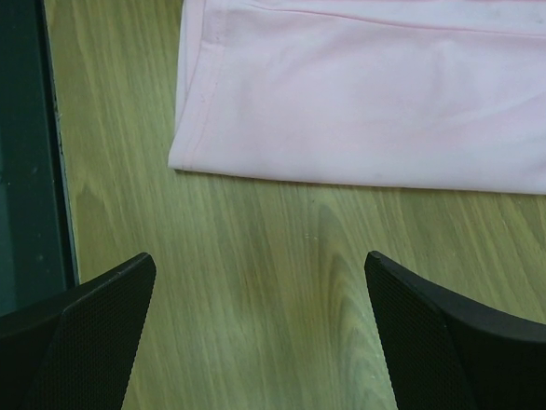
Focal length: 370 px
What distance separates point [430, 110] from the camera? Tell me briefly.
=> Along the camera's viewing axis, point [430, 110] is 25.5 centimetres out.
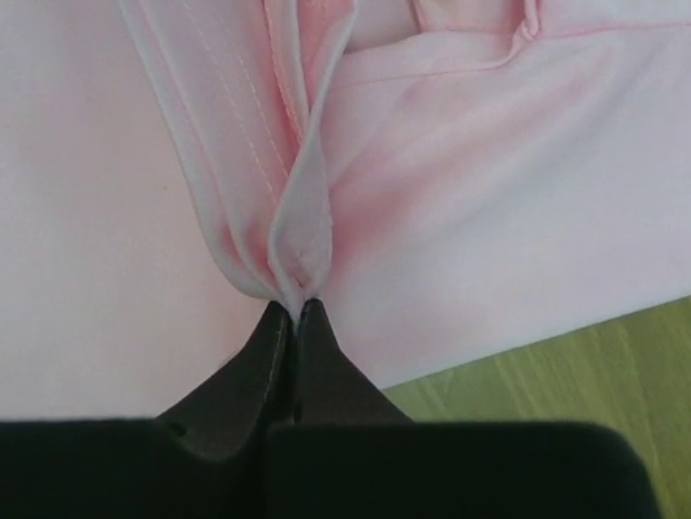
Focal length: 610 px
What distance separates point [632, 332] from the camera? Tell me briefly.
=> Along the camera's viewing axis, point [632, 332] is 22.7 centimetres out.
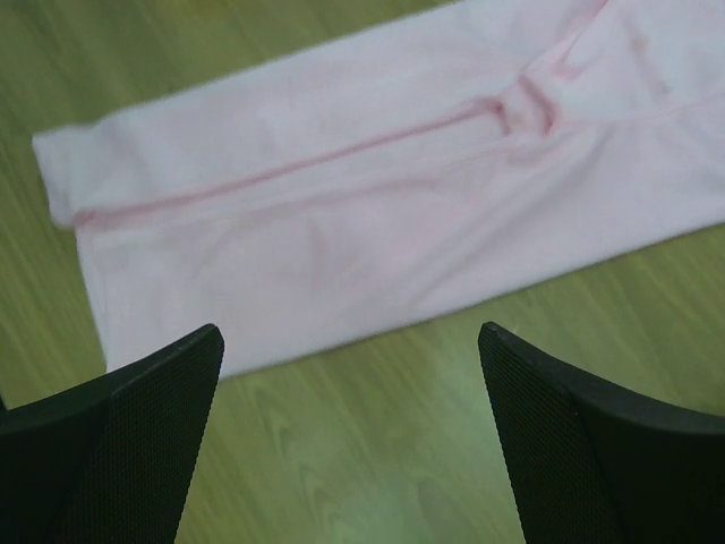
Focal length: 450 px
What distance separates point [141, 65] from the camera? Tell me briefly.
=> Along the camera's viewing axis, point [141, 65] is 38.1 centimetres out.
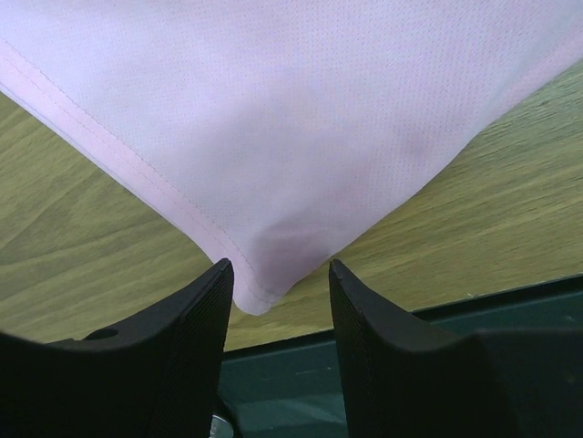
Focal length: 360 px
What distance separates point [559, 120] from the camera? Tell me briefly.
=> Along the camera's viewing axis, point [559, 120] is 12.8 centimetres out.
